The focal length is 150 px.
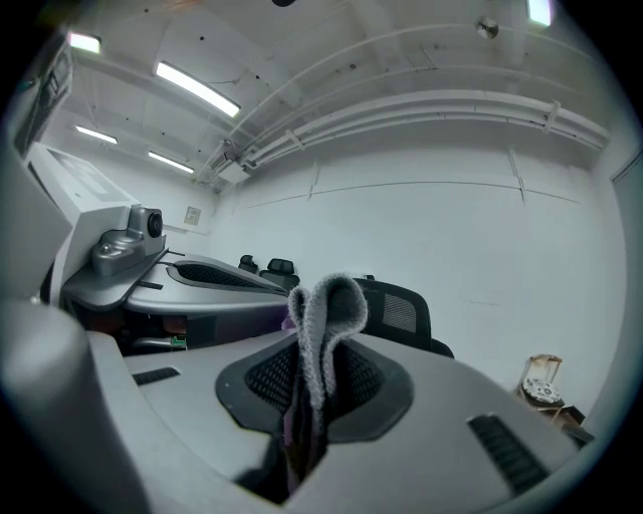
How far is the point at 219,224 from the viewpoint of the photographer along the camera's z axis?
371.8 cm

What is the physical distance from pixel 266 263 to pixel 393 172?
2.086m

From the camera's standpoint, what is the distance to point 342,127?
1.400 metres

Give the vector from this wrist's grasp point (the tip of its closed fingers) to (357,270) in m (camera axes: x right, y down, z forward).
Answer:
(0.355, 0.100, 1.369)

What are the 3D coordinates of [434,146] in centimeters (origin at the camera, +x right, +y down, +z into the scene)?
(122.1, -118.7, 121.0)

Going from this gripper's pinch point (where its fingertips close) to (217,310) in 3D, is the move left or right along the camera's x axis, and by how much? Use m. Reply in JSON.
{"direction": "left", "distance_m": 0.044}

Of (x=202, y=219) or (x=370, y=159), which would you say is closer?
(x=370, y=159)

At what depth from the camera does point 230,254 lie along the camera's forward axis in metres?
2.987

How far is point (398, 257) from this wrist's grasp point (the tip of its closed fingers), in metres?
1.372

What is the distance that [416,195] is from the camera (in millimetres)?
1273

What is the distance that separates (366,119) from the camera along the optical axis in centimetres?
122.4

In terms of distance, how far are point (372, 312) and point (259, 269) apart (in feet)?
7.338

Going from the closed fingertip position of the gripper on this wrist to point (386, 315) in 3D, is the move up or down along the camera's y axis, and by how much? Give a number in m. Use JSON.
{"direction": "down", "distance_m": 0.108}

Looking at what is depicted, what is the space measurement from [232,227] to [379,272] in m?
3.274

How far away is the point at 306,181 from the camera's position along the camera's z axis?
2.124 meters

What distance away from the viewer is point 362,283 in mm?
430

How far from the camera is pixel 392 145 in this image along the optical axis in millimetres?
1490

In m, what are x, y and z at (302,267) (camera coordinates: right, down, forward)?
(-0.235, 0.153, 1.852)

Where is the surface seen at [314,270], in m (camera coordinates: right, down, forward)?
(-0.081, 0.179, 1.746)

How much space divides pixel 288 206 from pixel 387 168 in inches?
57.39

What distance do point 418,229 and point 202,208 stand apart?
5549 millimetres

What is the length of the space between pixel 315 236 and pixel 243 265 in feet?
4.739

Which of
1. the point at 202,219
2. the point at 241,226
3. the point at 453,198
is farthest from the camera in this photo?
the point at 202,219

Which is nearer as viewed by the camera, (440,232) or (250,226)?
(440,232)

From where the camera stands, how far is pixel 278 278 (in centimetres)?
183.8

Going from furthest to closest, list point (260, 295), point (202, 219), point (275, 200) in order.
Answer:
1. point (202, 219)
2. point (275, 200)
3. point (260, 295)

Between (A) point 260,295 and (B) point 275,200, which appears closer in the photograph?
(A) point 260,295
